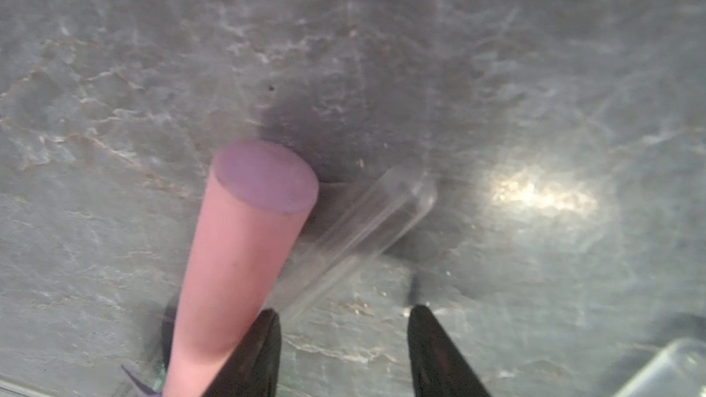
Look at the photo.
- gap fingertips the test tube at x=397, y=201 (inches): 1.8
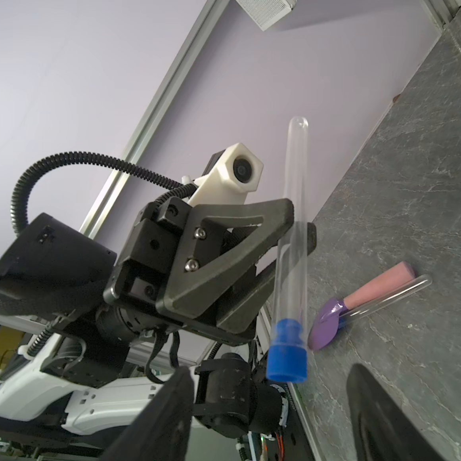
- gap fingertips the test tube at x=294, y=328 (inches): 0.8
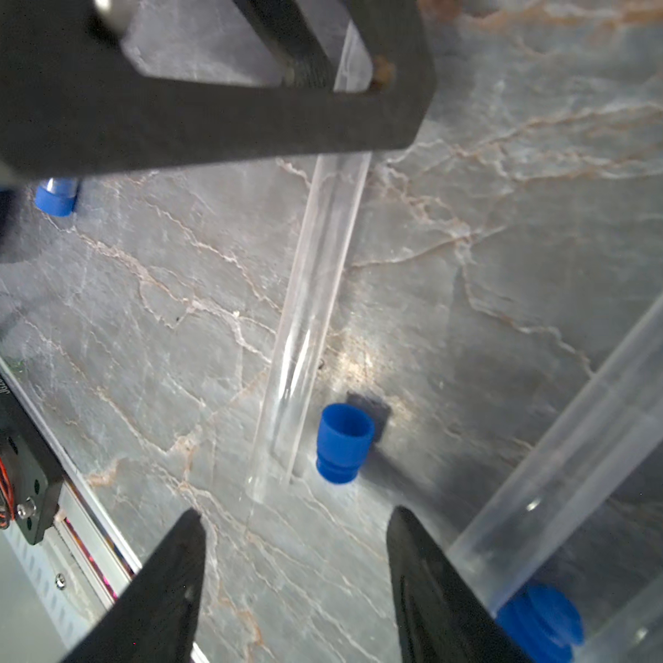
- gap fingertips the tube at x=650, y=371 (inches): 3.4
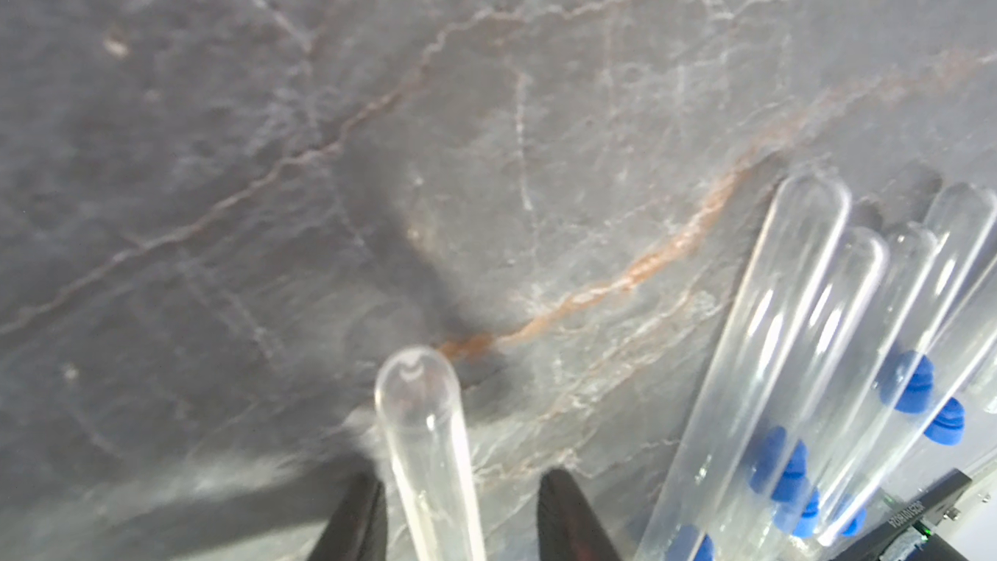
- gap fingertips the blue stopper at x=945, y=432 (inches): 11.3
